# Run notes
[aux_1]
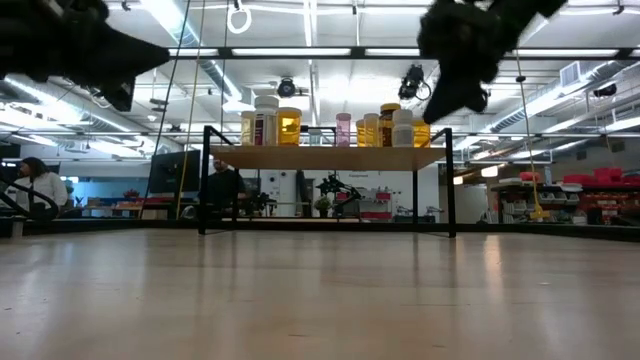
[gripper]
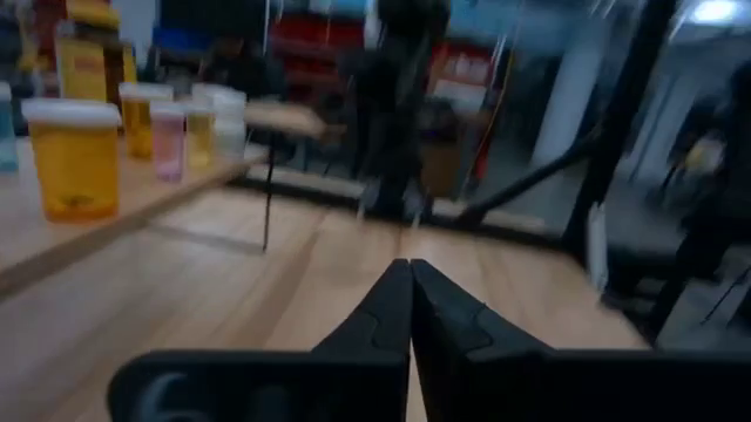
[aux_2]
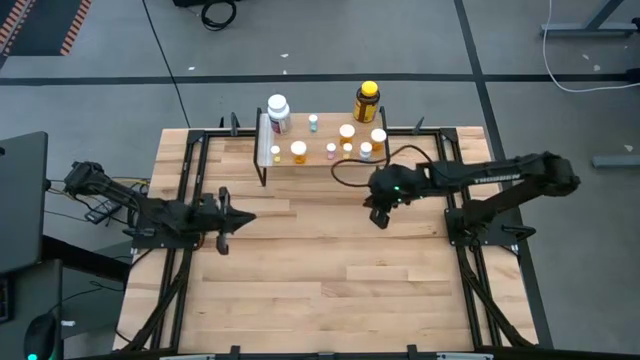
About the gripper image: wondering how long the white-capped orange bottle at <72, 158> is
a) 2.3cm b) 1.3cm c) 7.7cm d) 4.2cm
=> c)
